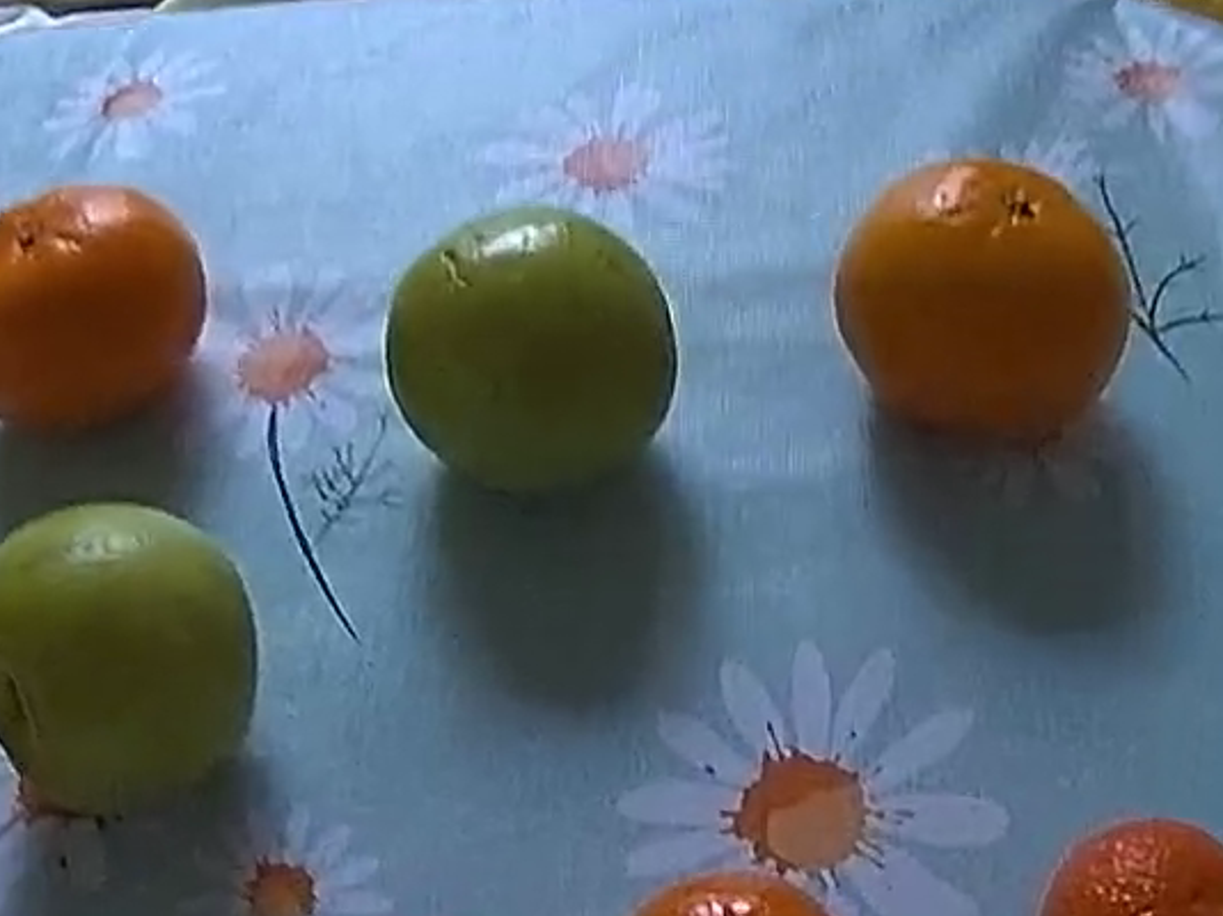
<question>Which way does the tangerine near (976, 289) travel if it's shoved inward, toward the photo's middle, left or right?</question>
<answer>left</answer>
<question>The tangerine near (976, 289) would vanish from the frame earliest under a pan in which direction, right or left?</question>
<answer>left</answer>
